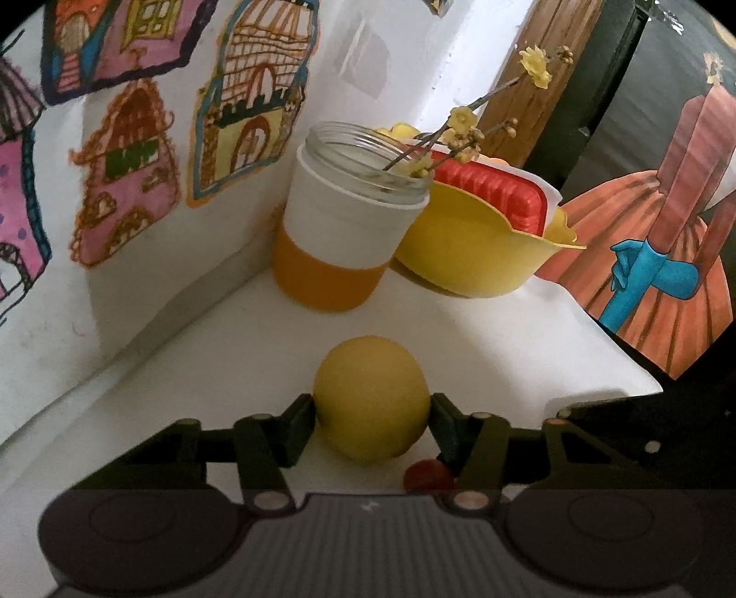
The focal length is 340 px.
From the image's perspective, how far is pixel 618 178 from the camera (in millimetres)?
467

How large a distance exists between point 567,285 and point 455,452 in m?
0.659

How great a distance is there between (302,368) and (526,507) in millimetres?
151

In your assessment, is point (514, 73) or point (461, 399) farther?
point (514, 73)

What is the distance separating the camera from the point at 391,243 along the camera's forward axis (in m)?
0.198

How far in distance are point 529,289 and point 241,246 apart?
0.323 metres

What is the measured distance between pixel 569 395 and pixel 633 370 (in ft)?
0.660

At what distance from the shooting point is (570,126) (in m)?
0.457

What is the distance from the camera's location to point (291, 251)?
19.7cm

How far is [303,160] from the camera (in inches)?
6.42

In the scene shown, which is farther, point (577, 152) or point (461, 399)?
point (577, 152)

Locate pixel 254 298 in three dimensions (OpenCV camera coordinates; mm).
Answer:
(-74, -13, 208)

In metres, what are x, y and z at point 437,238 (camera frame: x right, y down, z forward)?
(0.048, -0.059, 0.240)

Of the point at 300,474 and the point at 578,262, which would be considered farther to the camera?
the point at 578,262

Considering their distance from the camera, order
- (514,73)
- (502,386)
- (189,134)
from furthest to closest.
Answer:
(514,73) > (502,386) > (189,134)

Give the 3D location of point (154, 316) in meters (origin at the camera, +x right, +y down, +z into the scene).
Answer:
(-0.098, -0.002, 0.132)

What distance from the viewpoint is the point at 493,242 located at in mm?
221

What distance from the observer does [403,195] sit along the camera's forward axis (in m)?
0.174

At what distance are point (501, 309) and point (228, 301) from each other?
247 millimetres

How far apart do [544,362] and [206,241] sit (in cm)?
28.4

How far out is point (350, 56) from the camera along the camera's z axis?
0.166 m

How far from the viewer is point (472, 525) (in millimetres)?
50

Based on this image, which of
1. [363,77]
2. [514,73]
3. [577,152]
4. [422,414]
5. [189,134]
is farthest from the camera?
[577,152]
